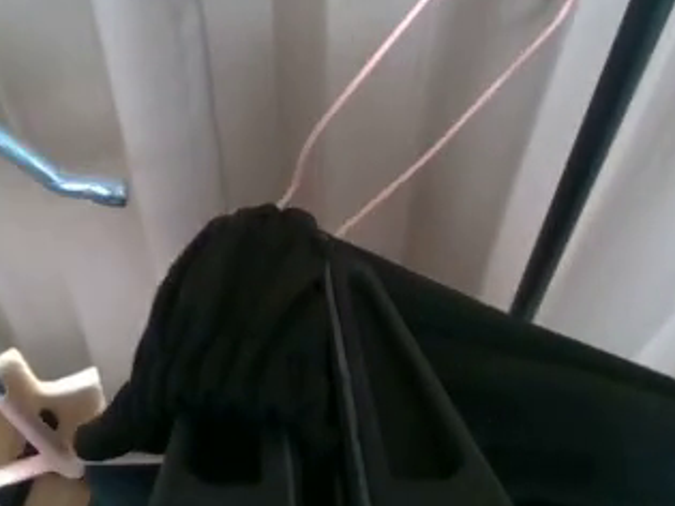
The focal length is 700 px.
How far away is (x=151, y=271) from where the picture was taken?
1.05 metres

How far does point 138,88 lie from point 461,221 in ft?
1.34

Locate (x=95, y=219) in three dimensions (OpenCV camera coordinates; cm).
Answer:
(-34.9, -4.7, 96.1)

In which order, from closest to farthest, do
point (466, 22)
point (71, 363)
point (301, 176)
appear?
point (466, 22), point (301, 176), point (71, 363)

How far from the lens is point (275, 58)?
2.330 ft

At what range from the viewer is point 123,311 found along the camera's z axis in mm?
1150

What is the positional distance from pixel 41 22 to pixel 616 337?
0.82 m

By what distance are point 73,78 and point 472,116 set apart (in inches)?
17.61

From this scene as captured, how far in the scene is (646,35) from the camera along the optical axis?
363 mm

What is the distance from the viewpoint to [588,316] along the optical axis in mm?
962

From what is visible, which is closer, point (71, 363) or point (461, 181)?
point (461, 181)

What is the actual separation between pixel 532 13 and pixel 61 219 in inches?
27.09

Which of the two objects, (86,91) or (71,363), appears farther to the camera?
(71,363)

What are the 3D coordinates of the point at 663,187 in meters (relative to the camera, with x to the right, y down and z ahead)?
(0.338, -0.066, 0.771)

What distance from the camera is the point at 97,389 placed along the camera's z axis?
1351 millimetres

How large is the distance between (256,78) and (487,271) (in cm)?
37.2

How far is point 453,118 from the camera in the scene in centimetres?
74.3

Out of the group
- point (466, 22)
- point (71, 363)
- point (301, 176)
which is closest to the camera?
point (466, 22)

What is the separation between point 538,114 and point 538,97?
0.067ft

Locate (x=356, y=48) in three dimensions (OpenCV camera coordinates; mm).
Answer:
(17, -200, 695)

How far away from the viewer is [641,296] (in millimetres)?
899

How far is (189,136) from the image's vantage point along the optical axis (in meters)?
0.85

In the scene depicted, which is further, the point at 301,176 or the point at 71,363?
the point at 71,363
